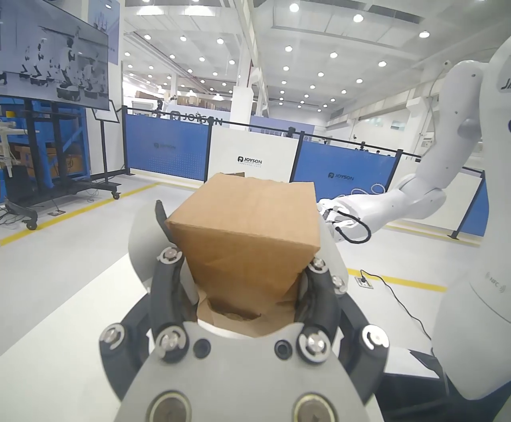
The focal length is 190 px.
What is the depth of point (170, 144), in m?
3.247
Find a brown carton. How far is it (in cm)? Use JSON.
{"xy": [247, 236], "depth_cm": 8.9}
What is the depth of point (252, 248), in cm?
9.2
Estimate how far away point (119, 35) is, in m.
2.538
